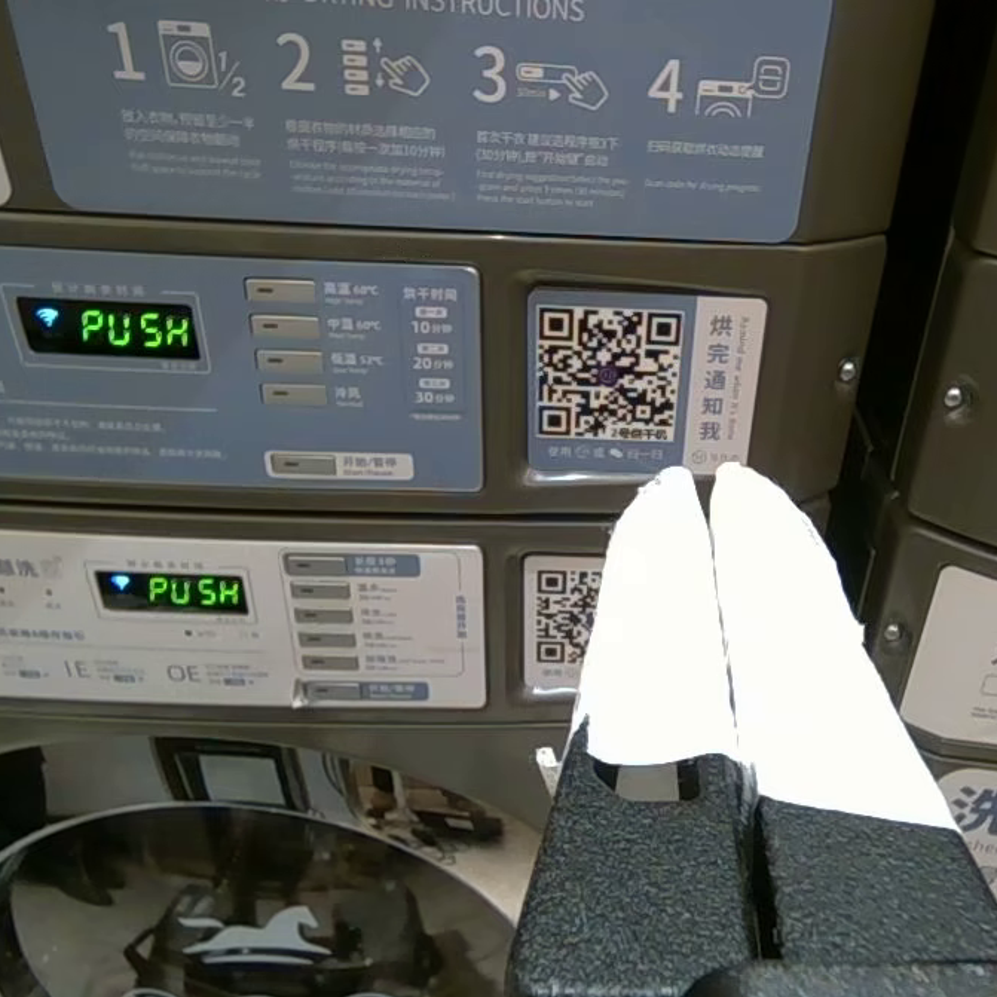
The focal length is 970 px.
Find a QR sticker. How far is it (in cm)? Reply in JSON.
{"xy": [605, 346], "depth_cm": 40.7}
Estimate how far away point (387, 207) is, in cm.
36.7
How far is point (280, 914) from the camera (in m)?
0.627
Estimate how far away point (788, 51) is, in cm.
34.8
